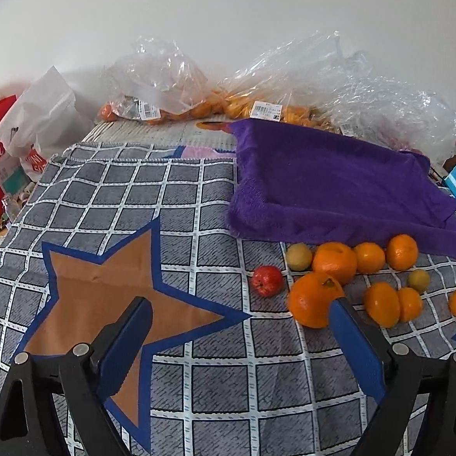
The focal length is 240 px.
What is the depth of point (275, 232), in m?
0.218
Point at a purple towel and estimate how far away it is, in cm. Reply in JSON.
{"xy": [311, 186], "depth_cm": 28.8}
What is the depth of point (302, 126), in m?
0.341
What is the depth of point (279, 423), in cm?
11.9
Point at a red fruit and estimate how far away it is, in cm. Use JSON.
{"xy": [268, 280], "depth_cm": 17.7}
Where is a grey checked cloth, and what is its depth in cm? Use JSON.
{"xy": [276, 394], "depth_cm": 13.1}
